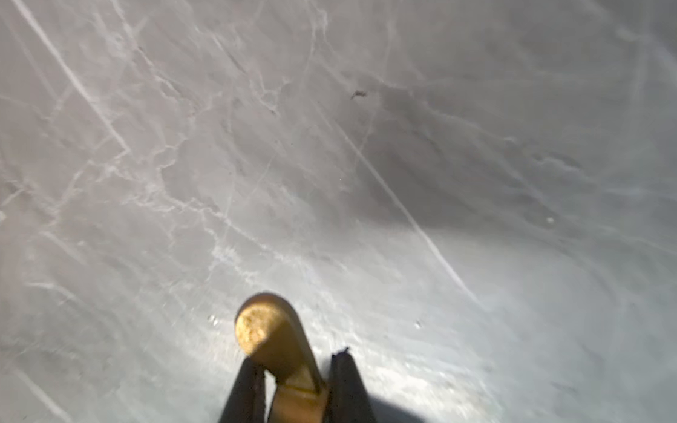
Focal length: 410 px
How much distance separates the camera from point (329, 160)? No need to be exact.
It's about 13 centimetres away.

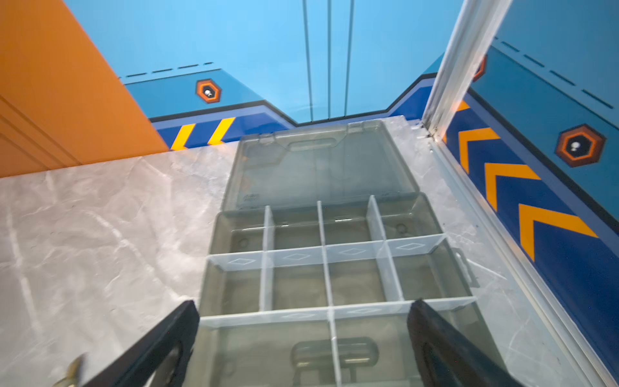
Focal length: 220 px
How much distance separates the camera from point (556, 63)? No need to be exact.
It's about 27 centimetres away.

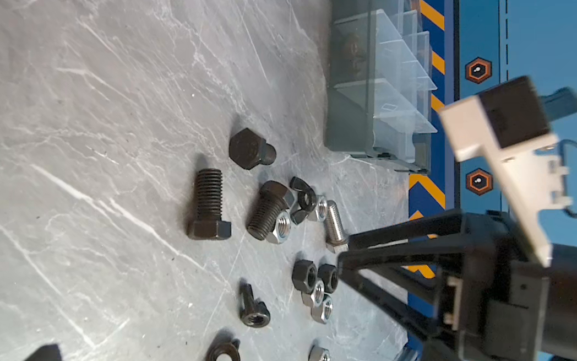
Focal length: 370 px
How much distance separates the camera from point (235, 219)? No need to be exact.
It's about 27 centimetres away.

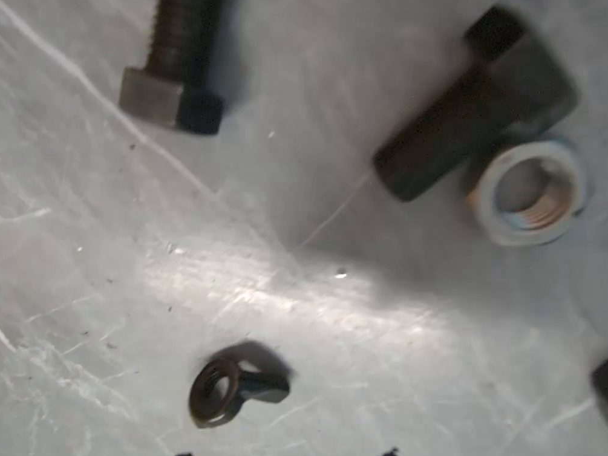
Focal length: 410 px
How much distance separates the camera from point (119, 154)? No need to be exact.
It's about 12 centimetres away.

